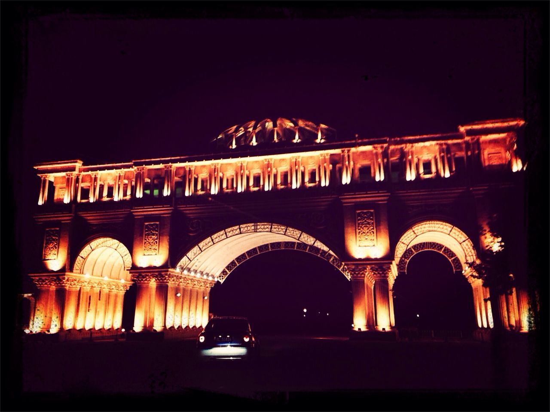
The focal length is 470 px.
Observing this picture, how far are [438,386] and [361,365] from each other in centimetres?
454

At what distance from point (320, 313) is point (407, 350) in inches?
1088

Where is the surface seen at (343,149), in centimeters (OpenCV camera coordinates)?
(458, -377, 3152)

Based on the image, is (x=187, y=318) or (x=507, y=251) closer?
(x=507, y=251)

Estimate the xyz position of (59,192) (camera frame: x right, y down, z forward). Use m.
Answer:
(-16.50, -1.03, 36.06)

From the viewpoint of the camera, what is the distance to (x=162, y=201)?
33500mm

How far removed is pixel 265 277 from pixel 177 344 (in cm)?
2340

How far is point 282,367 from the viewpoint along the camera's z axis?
15688 millimetres

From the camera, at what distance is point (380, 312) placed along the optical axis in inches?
1119

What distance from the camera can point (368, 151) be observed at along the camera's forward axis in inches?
1233

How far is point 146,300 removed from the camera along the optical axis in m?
32.1

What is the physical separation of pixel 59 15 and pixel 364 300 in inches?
952

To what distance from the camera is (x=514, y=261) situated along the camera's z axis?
22.3 metres

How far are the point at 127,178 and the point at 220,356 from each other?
74.7 ft

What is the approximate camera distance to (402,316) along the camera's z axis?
44.2 metres

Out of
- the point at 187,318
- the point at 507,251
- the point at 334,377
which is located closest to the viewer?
the point at 334,377

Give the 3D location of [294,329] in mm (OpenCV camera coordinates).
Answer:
(2033, 12572, 48031)

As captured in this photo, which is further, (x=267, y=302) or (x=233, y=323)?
(x=267, y=302)

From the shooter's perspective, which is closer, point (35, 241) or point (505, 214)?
point (505, 214)

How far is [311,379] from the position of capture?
43.3 ft

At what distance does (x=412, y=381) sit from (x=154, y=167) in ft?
85.7

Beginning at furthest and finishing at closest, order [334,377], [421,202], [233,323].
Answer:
1. [421,202]
2. [233,323]
3. [334,377]

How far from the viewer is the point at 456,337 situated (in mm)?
32719
